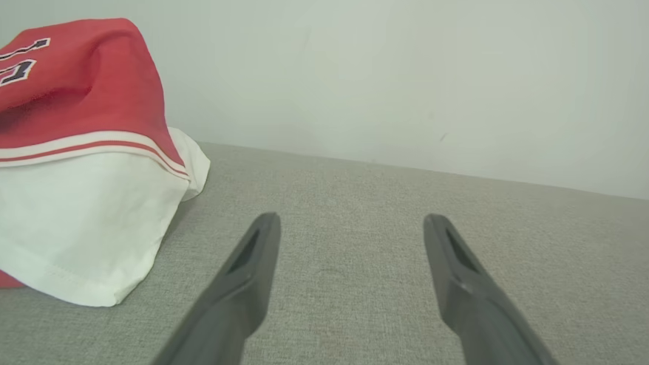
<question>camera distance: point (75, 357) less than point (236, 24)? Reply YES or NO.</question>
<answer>YES</answer>
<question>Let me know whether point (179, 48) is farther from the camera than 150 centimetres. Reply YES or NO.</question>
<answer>NO</answer>
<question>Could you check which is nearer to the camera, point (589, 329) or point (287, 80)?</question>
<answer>point (589, 329)</answer>
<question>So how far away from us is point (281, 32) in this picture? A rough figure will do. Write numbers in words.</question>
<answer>fifty-eight centimetres</answer>
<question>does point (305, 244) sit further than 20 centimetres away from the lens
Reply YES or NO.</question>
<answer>YES</answer>
